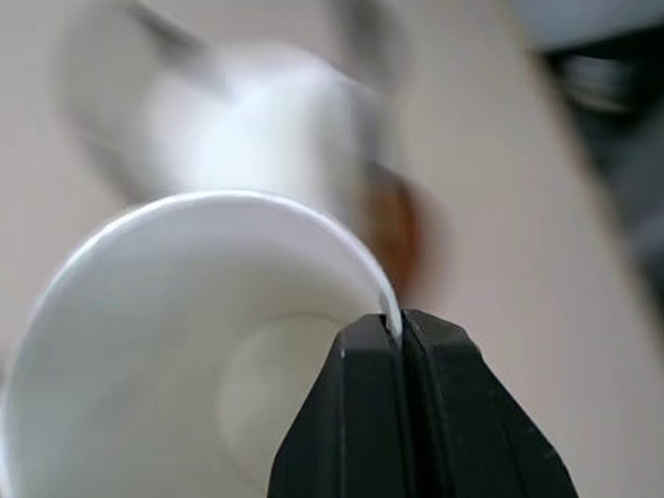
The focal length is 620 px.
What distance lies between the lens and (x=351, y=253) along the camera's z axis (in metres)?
0.097

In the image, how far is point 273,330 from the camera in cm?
16.0

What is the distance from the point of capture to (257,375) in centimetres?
16.0

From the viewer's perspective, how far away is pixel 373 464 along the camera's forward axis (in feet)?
0.199

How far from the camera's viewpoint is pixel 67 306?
104 mm

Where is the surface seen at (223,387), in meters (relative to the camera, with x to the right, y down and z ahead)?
(-0.028, 0.036, 0.155)

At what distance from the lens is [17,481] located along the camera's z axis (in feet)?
0.309

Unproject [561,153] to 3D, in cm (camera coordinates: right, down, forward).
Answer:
(10.7, -4.4, 28.8)

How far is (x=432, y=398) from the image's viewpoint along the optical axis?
0.069m

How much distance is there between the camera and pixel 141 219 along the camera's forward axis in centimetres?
10.4

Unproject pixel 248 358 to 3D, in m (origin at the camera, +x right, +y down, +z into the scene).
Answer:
(-0.022, 0.029, 0.159)

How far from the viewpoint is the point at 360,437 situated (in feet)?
0.206
